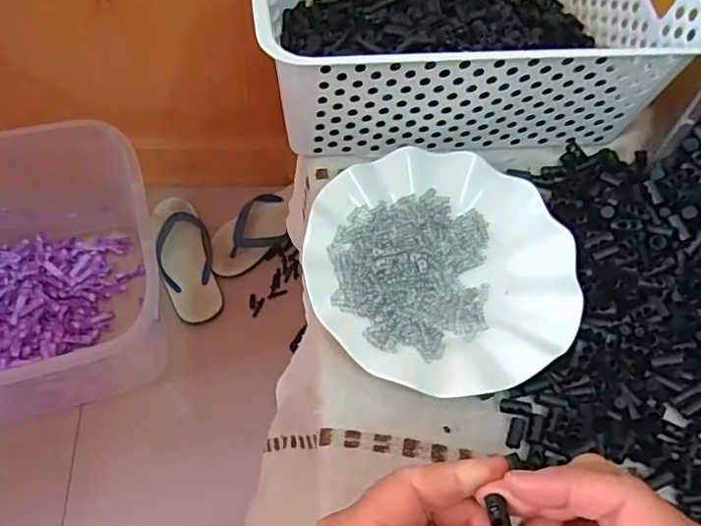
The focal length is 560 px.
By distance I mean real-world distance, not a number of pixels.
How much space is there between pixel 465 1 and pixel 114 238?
678mm

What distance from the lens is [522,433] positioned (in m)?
0.36

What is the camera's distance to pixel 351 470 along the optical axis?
34.6cm

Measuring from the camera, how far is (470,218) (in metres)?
0.43

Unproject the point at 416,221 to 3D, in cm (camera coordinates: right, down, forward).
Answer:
(4.8, -3.0, 42.0)

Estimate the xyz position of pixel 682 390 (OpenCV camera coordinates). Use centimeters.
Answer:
(21.2, 8.2, 38.4)

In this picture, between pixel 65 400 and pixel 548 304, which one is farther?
pixel 65 400

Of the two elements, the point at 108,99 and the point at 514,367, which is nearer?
the point at 514,367

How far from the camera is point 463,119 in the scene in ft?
1.39

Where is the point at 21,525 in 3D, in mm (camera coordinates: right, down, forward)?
(-453, 362, 739)

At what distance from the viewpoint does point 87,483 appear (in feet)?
2.54

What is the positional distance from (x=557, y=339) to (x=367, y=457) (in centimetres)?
14.4

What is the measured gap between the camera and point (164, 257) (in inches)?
35.56

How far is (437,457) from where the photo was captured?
0.35 metres

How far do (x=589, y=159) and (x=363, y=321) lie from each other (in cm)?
22.7

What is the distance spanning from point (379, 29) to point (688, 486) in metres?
0.37

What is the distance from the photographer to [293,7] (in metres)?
0.51

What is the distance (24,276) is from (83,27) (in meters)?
0.40

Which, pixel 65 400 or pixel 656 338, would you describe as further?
pixel 65 400

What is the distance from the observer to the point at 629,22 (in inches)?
18.77

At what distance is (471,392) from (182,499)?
62.4cm
